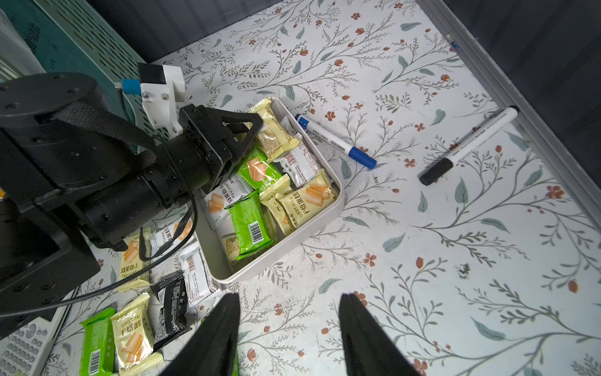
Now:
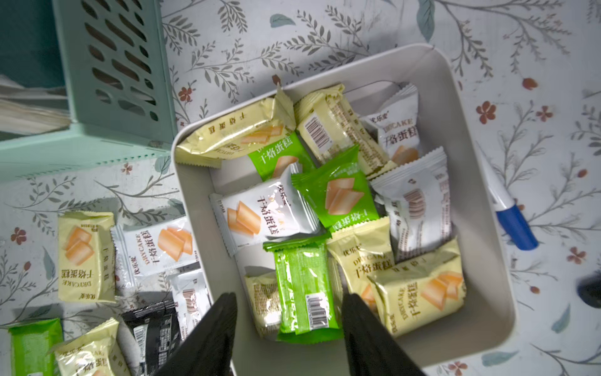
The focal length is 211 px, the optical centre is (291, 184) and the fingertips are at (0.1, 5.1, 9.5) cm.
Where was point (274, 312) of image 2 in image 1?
[236, 249]
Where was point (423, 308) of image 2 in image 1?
[310, 208]
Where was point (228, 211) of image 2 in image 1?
[208, 202]
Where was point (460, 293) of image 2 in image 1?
[331, 195]
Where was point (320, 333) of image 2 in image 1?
[259, 245]
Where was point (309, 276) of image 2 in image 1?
[248, 214]
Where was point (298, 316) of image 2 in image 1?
[245, 238]
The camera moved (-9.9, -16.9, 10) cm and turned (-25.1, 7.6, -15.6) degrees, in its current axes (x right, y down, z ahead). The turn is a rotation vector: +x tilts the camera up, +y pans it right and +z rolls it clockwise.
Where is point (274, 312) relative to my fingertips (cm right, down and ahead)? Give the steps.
In image 1: (236, 249)
Lens distortion: small
With the camera's turn undone = (236, 249) rotated by (25.1, -7.6, 15.6) degrees = (203, 135)
Shift in y = 135 − 312 = -177 px
Pixels from centre = 135 − 184 = -49 px
Depth = (focal length × move down − pixels from centre × move ahead) ÷ shift = (211 × (-16.9) − (-49) × 10) ÷ (-177) = (-3565.9 − (-490)) ÷ (-177) = -3075.9 ÷ (-177) = 17.4 cm
Right of the camera ≈ -1.4 cm
Down from the camera ≈ 9.9 cm
From the fingertips = (right, down, depth) − fingertips = (-1.4, 9.9, 17.4) − (0.1, 5.1, 9.5) = (-1.5, 4.8, 7.9) cm
Is that point where the fingertips would close? no
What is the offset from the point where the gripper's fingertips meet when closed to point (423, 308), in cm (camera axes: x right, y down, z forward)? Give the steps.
In image 1: (310, 208)
Lens distortion: small
With the camera's turn undone = (310, 208) rotated by (25.1, -7.6, 15.6) degrees = (288, 115)
Shift in y = 115 − 308 = -193 px
Pixels from centre = 115 − 184 = -69 px
Depth = (focal length × move down − pixels from centre × move ahead) ÷ shift = (211 × (-16.9) − (-69) × 10) ÷ (-193) = (-3565.9 − (-690)) ÷ (-193) = -2875.9 ÷ (-193) = 14.9 cm
Right of the camera ≈ 9.4 cm
Down from the camera ≈ 8.2 cm
From the fingertips = (right, down, depth) − fingertips = (9.4, 8.2, 14.9) − (0.1, 5.1, 9.5) = (9.3, 3.1, 5.4) cm
Is that point where the fingertips would close? no
